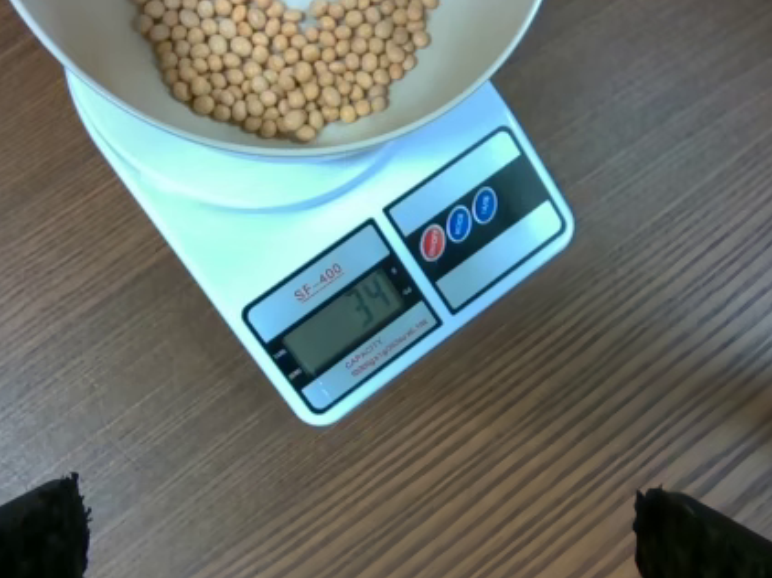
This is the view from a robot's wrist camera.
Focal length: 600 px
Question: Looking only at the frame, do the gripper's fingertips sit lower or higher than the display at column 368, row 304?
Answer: lower

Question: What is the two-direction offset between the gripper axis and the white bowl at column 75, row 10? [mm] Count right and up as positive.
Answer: [-96, 75]

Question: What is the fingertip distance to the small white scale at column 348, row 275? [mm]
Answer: 160

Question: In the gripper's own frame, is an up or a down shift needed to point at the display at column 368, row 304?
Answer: down

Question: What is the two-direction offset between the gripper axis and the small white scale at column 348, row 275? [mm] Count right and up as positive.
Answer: [-11, -25]

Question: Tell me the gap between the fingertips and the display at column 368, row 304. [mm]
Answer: 160

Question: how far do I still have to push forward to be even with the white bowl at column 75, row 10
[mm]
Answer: 141

